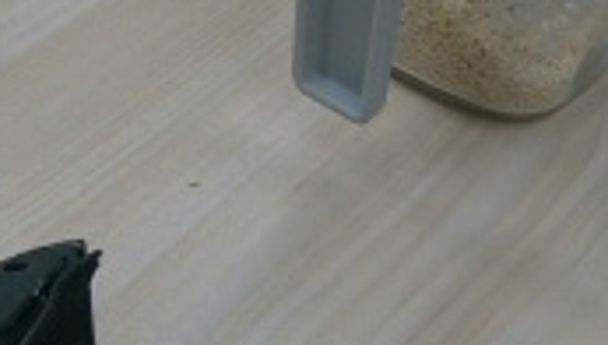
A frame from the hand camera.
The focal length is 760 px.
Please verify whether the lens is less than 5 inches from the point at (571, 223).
no

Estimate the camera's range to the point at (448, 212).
7.2 inches

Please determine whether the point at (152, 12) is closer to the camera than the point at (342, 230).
no

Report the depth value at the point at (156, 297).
6.6 inches

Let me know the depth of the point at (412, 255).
6.9 inches

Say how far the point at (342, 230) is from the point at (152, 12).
3.8 inches

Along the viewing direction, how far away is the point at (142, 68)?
8.5 inches

